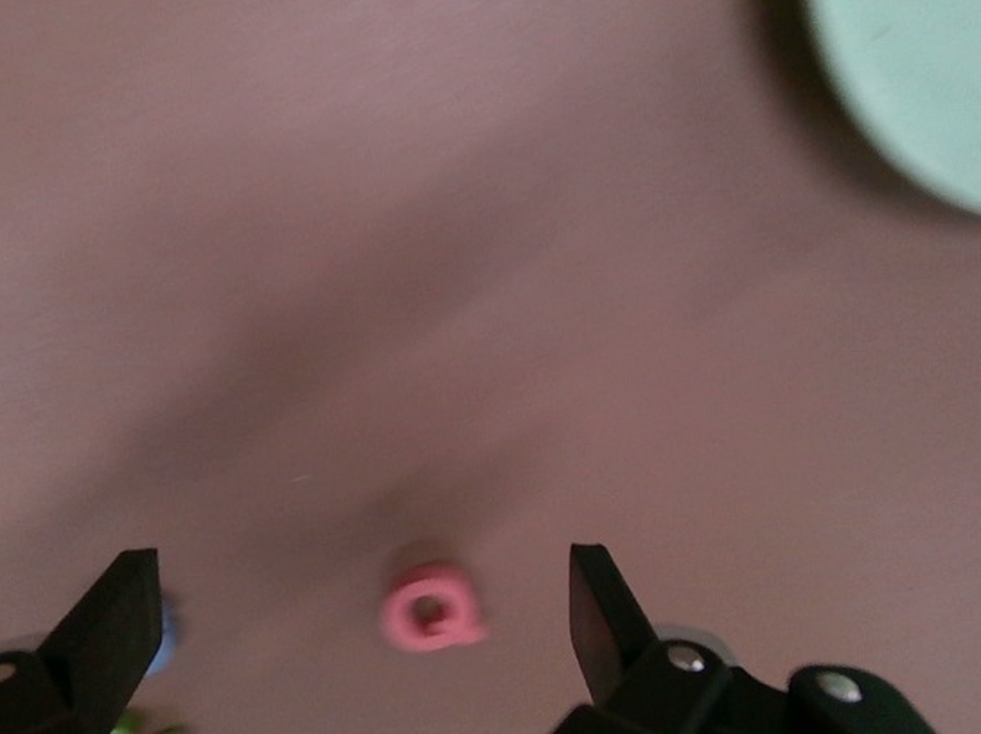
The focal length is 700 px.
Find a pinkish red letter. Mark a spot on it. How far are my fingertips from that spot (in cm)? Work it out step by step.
Where the fingertips would meet: pixel (364, 559), depth ≈ 16.4 cm
Pinkish red letter: pixel (437, 609), depth ≈ 26.5 cm
Forward = object depth - fingertip depth = 26.5 - 16.4 = 10.1 cm
Right of the fingertips ≈ 2.1 cm
Down from the fingertips ≈ 5.6 cm
Total distance = sqrt(forward^2 + right^2 + down^2) = sqrt(10.1^2 + 2.1^2 + 5.6^2) = 11.7 cm
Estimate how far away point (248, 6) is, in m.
0.209
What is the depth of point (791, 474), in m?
0.264
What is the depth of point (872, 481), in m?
0.267
